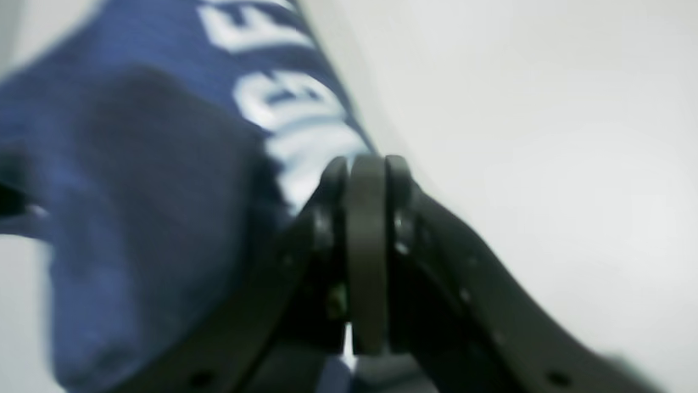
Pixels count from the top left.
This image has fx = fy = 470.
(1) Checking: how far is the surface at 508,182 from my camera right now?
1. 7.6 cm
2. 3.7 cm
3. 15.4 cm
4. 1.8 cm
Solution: 3. 15.4 cm
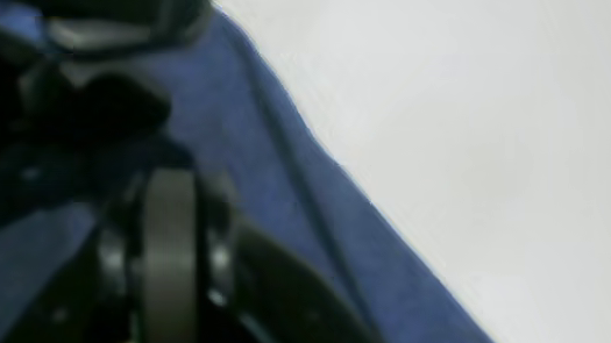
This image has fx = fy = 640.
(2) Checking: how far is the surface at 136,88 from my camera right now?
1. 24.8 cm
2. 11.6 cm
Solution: 1. 24.8 cm
